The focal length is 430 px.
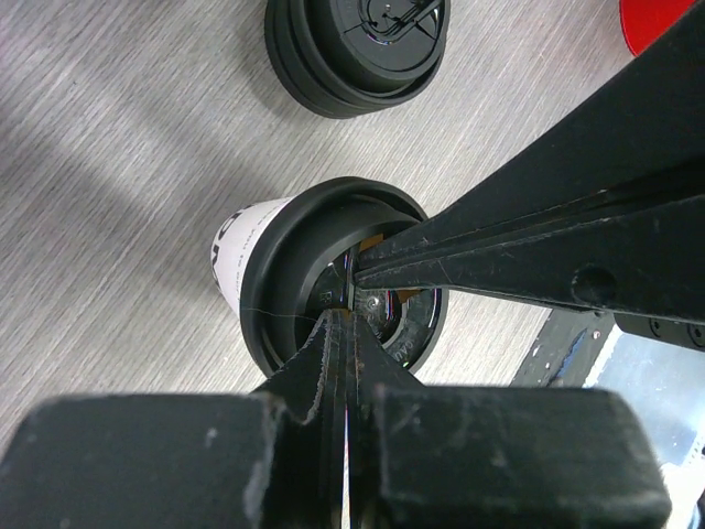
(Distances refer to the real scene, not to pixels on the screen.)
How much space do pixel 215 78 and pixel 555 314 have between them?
14.34 inches

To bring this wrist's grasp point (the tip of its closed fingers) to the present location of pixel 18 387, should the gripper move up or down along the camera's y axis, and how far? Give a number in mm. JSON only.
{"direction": "down", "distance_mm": 40}

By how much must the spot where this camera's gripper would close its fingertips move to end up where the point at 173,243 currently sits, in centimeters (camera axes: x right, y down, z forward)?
(-9.4, -3.1, 8.3)

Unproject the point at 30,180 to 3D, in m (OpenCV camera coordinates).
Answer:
(-0.148, -0.040, 0.196)

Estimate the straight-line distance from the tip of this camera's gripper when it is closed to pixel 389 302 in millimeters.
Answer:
21

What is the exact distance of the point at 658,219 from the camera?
0.238 feet

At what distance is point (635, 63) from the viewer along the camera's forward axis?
0.07 m

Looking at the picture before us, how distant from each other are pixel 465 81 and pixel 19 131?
275 mm

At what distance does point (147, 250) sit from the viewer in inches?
8.92

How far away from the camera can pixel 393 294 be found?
161mm

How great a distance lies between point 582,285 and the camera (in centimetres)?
8.8

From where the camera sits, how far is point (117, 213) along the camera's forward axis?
0.710ft

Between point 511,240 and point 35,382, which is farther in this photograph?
point 35,382

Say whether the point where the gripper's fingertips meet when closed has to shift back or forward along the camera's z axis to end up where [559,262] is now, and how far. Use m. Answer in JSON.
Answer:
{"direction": "back", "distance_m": 0.058}

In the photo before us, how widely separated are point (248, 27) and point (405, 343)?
7.48 inches

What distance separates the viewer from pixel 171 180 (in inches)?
8.93

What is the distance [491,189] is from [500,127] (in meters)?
0.27

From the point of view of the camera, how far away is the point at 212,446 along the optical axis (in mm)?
32

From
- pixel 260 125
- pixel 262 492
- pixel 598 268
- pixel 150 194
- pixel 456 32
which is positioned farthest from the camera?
pixel 456 32

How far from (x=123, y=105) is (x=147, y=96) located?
1.2 cm

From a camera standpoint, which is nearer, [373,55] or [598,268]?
[598,268]

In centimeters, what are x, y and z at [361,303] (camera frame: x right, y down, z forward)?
(0.3, 1.3, 15.4)

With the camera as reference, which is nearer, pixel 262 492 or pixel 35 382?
pixel 262 492

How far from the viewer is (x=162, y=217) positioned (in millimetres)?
228

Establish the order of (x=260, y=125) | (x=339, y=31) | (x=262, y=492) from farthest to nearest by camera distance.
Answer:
(x=260, y=125) > (x=339, y=31) > (x=262, y=492)

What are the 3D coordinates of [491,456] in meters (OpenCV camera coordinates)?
(0.010, 0.014, 0.031)

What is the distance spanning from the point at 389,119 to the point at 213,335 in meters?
0.18
